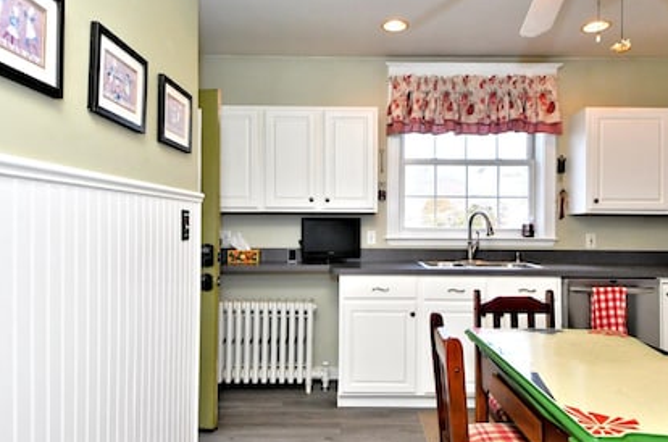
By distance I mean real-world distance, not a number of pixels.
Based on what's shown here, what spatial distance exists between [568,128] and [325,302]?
7.86ft

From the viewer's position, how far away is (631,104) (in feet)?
12.5

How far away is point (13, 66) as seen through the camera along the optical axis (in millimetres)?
1049

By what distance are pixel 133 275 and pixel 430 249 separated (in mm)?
2731

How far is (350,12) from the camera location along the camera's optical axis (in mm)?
3129

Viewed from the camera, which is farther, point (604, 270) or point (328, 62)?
point (328, 62)

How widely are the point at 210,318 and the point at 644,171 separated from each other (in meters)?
3.23

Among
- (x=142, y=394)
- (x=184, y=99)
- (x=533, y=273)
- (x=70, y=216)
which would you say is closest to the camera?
(x=70, y=216)

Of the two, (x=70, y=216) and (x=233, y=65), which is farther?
(x=233, y=65)

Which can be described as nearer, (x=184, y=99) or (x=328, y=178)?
(x=184, y=99)

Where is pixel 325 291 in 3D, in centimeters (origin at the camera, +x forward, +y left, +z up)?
(393, 6, -56)

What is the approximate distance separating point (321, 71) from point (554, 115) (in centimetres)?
186

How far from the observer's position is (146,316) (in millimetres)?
1679

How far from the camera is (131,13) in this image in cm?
162

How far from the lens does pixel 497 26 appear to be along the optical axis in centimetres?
326

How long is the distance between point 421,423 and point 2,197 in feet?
8.75

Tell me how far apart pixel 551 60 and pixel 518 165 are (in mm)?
867

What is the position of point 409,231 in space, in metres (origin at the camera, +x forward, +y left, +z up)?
(3.94, -0.62, -0.08)

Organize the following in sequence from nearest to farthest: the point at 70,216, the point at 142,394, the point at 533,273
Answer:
the point at 70,216 → the point at 142,394 → the point at 533,273

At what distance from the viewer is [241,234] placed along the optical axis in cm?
399

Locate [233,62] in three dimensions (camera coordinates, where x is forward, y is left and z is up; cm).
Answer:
(401, 79, 127)

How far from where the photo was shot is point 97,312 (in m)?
1.36

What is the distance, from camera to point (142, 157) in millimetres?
1710
